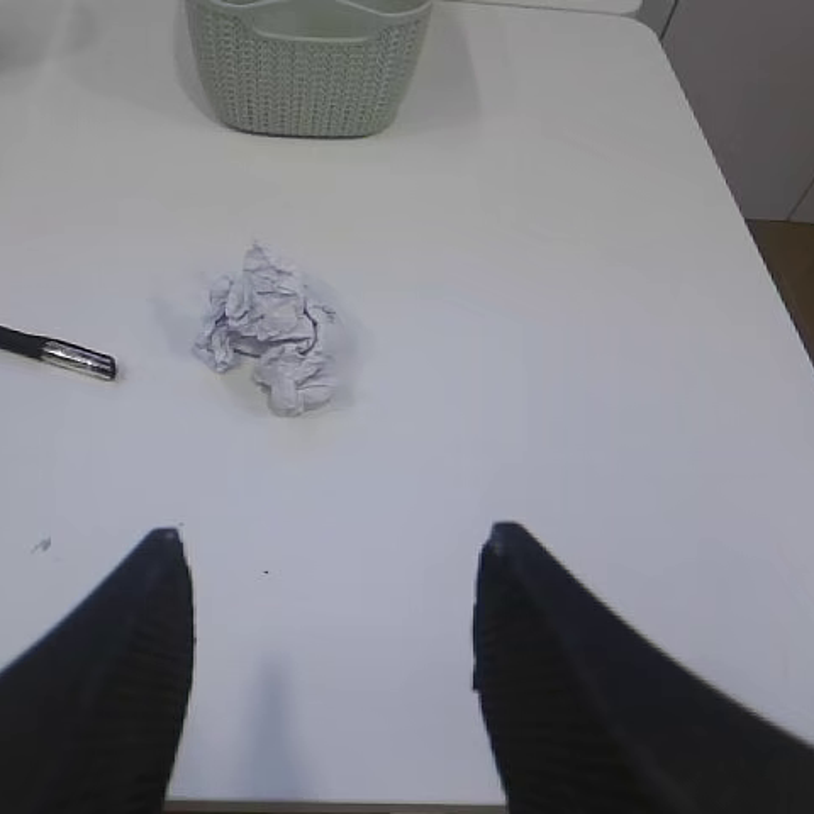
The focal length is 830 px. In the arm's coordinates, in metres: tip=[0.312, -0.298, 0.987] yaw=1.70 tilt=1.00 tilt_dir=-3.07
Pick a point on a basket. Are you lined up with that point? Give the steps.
Basket: at (323, 68)
Spot straight below the gripper: (263, 769)
Offset right in the image ≈ 0.023 m
Offset up in the image ≈ 0.377 m
Image right, in the arm's axes = (cos(yaw), sin(yaw)) = (cos(1.70), sin(1.70)) = (-0.129, 0.992)
Image up, in the arm's axes = (-sin(yaw), cos(yaw)) = (-0.992, -0.129)
Move = offset right · image right + offset up · image up = 0.023 · (-0.129, 0.992) + 0.377 · (-0.992, -0.129) = (-0.377, -0.026) m
Goal = tip + move = (0.312, -0.298) + (-0.377, -0.026) = (-0.065, -0.324) m
Length of the move = √((-0.377)² + (-0.026)²) = 0.378 m
Lined up (within 0.02 m)? 0.378 ≥ 0.02, so no
